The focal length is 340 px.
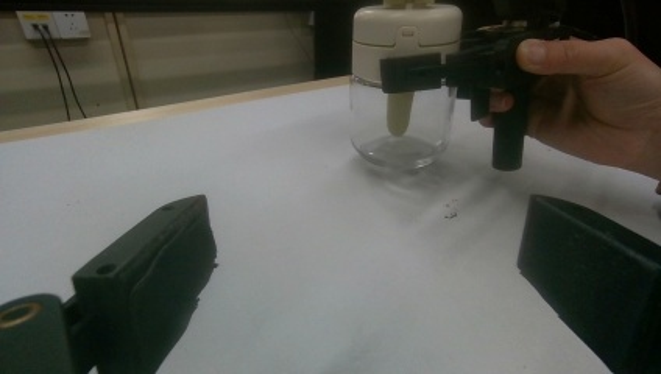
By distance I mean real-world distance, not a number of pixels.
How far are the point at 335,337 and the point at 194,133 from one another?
0.265 metres

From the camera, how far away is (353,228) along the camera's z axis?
0.237 meters

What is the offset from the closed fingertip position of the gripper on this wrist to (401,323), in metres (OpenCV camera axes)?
(0.027, 0.063, 0.062)

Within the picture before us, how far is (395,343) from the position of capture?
6.48 inches

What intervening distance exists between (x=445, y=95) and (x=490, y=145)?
15.7cm

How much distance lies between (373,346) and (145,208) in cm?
18.2

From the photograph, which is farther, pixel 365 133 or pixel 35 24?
pixel 35 24

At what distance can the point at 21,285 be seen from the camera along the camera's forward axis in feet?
0.585

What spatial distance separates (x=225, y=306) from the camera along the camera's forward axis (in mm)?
176

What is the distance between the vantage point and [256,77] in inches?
64.15

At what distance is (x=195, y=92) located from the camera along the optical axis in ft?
4.844

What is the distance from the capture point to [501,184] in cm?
30.3

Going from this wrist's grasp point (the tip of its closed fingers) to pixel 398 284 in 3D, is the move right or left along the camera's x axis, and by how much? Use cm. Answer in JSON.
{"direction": "right", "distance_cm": 3.0}

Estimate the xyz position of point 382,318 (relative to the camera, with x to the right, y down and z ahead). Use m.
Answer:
(0.027, 0.069, 0.177)

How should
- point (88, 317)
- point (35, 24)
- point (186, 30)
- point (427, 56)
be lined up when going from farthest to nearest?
point (186, 30)
point (35, 24)
point (427, 56)
point (88, 317)

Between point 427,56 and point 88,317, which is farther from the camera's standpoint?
point 427,56

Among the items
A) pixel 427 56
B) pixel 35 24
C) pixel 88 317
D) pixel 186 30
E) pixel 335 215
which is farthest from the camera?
pixel 186 30

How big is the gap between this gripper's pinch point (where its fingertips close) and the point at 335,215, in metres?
0.136

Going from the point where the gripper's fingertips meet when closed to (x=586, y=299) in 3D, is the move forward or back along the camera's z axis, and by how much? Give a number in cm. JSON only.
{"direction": "back", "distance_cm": 4.1}

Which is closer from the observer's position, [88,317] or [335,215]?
[88,317]

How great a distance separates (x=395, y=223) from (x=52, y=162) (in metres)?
0.288

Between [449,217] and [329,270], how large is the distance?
0.355 ft

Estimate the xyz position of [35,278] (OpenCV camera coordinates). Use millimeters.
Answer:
(-161, 49, 183)

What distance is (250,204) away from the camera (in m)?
0.252

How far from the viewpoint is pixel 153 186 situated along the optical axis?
0.265 metres

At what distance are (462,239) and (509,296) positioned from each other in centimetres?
5.0

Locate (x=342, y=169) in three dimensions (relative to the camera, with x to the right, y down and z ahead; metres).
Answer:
(0.010, -0.017, 0.307)
